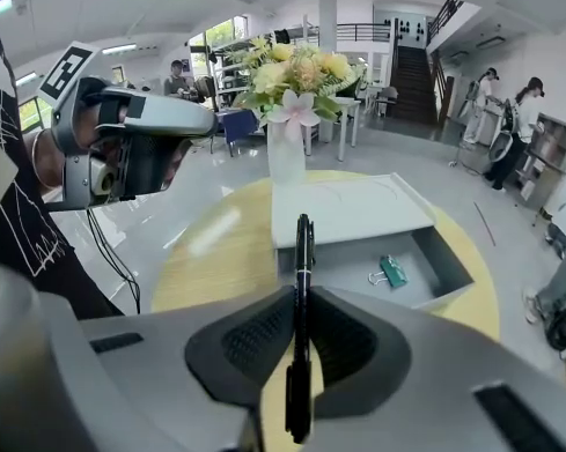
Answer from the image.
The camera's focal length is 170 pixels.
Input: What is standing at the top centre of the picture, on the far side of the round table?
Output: It is a white vase filled with yellow and pale pink flowers.
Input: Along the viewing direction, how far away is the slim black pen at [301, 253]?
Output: Maybe 0.12 meters.
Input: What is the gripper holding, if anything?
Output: A black pen
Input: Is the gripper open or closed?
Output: Closed on an object
